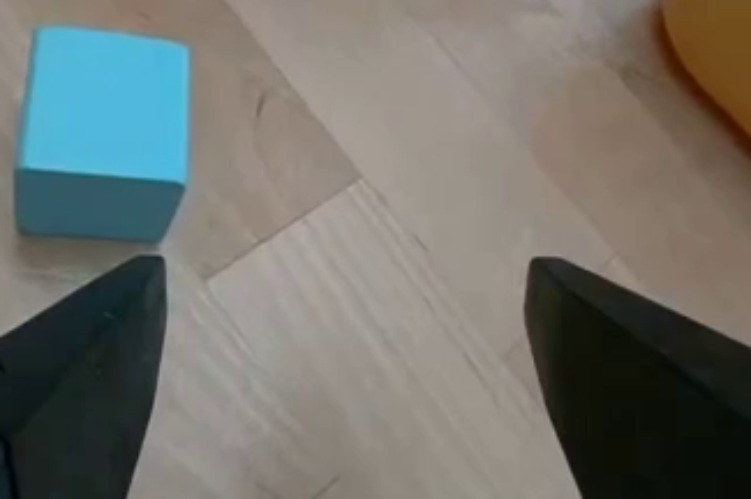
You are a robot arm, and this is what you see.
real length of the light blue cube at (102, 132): 4.1 cm
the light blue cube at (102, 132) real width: 2.9 cm
